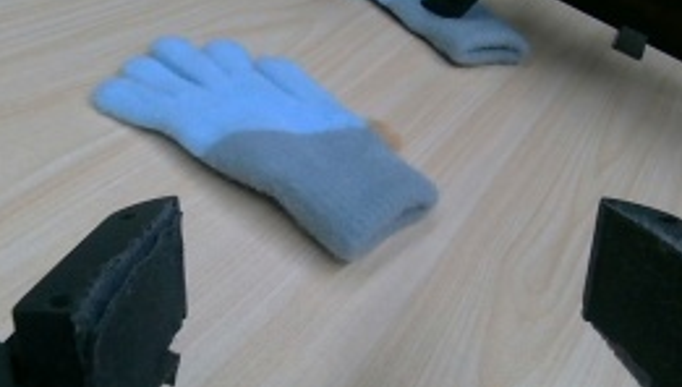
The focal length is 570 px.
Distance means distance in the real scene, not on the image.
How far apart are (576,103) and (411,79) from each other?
0.10 m

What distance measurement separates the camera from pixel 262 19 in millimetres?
297

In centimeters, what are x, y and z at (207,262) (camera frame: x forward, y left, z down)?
(17.9, 4.2, 2.2)

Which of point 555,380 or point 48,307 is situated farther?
point 555,380

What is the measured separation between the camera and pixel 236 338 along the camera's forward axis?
0.533 feet

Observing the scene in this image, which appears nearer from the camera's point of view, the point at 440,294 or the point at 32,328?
the point at 32,328

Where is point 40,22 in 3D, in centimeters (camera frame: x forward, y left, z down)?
(24.5, 13.2, -7.5)

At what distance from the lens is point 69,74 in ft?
0.74

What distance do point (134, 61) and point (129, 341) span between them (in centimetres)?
18.8

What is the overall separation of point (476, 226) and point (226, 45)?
0.444 feet

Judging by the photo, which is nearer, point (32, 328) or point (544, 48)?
point (32, 328)

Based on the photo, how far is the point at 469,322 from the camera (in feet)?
0.62

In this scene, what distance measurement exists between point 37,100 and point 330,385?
151mm

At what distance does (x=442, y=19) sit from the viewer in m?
0.33

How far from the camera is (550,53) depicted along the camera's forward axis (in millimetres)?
362

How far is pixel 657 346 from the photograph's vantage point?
82 mm

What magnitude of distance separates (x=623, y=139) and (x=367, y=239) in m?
0.19

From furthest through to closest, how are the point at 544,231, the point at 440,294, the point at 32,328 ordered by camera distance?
the point at 544,231, the point at 440,294, the point at 32,328

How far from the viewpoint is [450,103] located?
0.29m

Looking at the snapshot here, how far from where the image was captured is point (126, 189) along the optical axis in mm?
191

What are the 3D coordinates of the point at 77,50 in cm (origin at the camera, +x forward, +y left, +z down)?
(23.7, 11.2, -6.0)

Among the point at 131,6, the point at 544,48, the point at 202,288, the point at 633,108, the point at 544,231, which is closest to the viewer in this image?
the point at 202,288

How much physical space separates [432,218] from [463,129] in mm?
69
